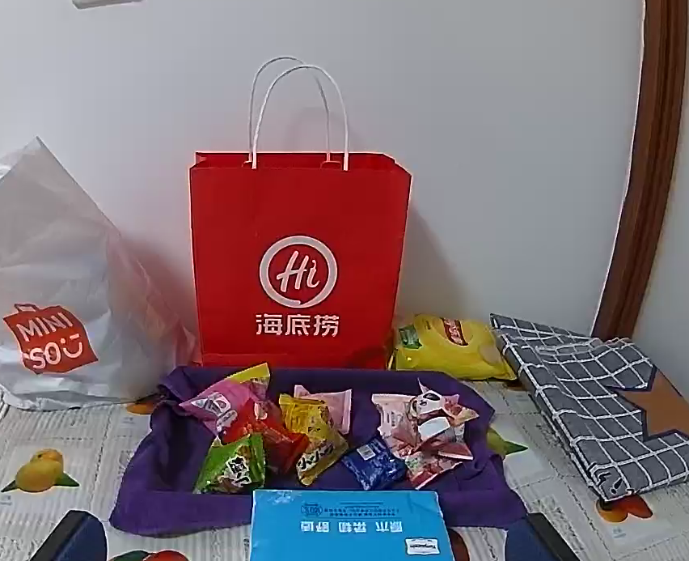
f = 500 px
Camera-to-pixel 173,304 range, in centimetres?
That's 64.7 cm.
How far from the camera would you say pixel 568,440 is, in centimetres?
I'd say 50.9 cm.
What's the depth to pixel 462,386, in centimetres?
Approximately 57.7 cm.
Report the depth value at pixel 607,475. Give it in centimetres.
45.0 cm or so.
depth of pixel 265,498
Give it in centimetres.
Around 35.6 cm.
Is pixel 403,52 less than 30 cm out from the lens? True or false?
false
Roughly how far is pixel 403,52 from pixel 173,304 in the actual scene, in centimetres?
Around 45.4 cm.
